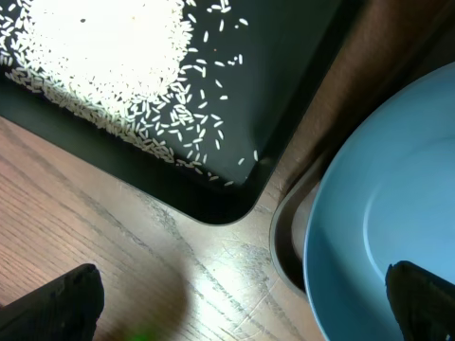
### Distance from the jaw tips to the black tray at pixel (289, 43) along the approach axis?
12.9 centimetres

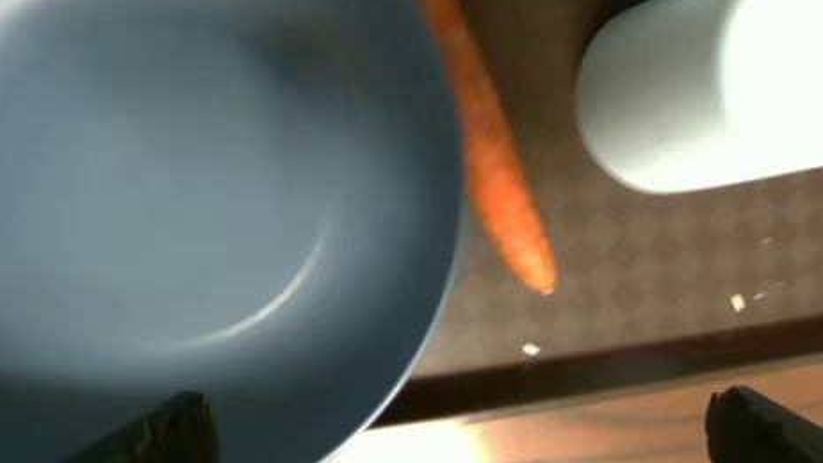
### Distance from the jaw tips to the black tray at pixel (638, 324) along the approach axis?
12.0 centimetres

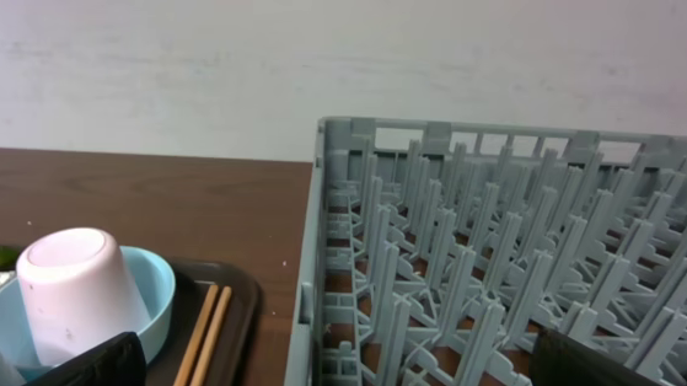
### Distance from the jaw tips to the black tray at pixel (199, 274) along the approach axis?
24.0 centimetres

